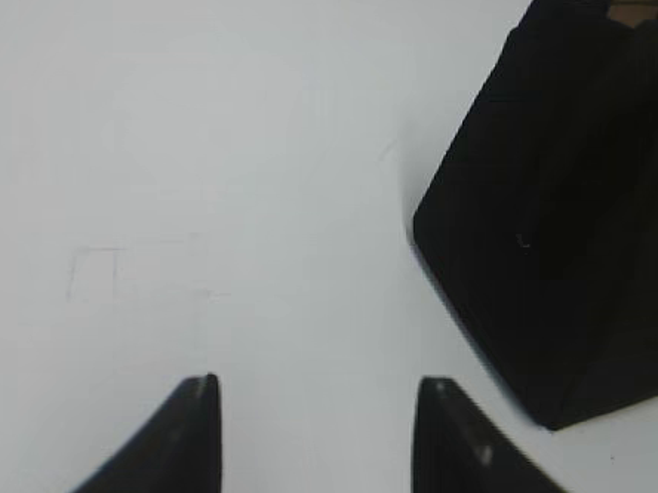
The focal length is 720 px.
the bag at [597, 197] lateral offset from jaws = 116 millimetres right.
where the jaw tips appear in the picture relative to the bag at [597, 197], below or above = Below.
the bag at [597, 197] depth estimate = 299 millimetres.
